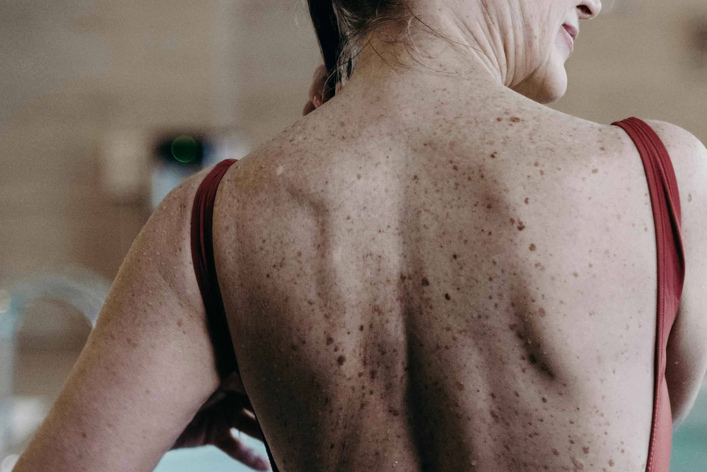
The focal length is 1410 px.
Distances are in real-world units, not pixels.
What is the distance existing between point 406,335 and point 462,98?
0.48 ft

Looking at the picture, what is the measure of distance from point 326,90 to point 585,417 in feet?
0.98

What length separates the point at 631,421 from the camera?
2.72ft

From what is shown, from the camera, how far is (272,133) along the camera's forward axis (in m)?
8.73

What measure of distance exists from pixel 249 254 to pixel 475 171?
138mm

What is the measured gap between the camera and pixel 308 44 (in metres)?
7.93

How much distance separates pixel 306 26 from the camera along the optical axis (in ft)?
3.25

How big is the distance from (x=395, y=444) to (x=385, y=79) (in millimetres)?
220

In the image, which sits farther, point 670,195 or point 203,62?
point 203,62

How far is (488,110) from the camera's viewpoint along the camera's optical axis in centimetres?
83

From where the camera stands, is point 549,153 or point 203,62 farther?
point 203,62

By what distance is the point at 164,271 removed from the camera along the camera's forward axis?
0.82 metres

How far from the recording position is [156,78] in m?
8.18

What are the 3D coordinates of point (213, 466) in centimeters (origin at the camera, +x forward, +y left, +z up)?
(539, 52, -87)

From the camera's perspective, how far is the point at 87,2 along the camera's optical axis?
320 inches

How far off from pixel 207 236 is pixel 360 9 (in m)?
0.18

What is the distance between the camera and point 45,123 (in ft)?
27.0

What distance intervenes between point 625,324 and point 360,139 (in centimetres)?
19

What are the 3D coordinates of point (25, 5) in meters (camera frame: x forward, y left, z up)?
(8.17, 1.84, 1.30)

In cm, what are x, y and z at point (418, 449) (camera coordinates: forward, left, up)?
(85, -4, -13)

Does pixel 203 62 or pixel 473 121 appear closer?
pixel 473 121
